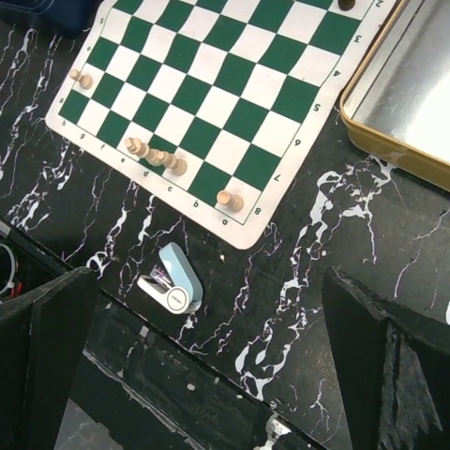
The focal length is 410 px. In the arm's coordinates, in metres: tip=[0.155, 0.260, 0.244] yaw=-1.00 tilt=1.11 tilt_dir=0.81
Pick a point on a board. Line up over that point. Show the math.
Board: at (219, 74)
Spot straight below the gripper: (327, 293)
Gap right in the image ≈ -0.099 m
Gap up in the image ≈ 0.230 m
Image right, in the arm's axes = (cos(yaw), sin(yaw)) = (cos(-1.00), sin(-1.00)) = (0.540, -0.841)
Image up, in the arm's axes = (-sin(yaw), cos(yaw)) = (0.841, 0.540)
Move = gap right × image right + gap up × image up = -0.099 × (0.540, -0.841) + 0.230 × (0.841, 0.540) = (0.140, 0.207) m
Goal = tip + move = (0.155, 0.260) + (0.140, 0.207) = (0.295, 0.467) m
Distance to move = √(0.140² + 0.207²) = 0.250 m
Lined up before the move (within 0.02 m)? 0.250 ≥ 0.02, so no
